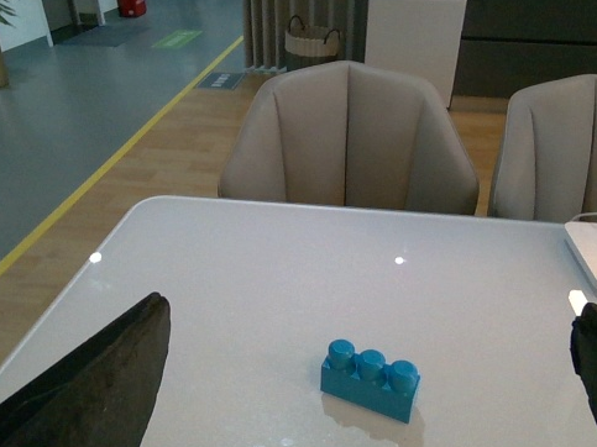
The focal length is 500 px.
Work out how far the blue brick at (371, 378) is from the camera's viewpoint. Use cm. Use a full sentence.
The camera sees the blue brick at (371, 378) at a depth of 46.6 cm.
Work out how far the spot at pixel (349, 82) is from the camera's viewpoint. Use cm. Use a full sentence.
The distance from the camera to the spot at pixel (349, 82) is 89.1 cm.
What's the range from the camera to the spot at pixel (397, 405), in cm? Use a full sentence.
The range from the camera to the spot at pixel (397, 405) is 46.7 cm.
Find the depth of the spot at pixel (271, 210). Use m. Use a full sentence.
The camera is separated from the spot at pixel (271, 210) by 0.843 m.
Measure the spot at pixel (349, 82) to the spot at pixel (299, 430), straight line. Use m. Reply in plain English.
Straight-line distance, the spot at pixel (349, 82) to the spot at pixel (299, 430): 0.623 m.
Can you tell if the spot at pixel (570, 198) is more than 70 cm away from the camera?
Yes
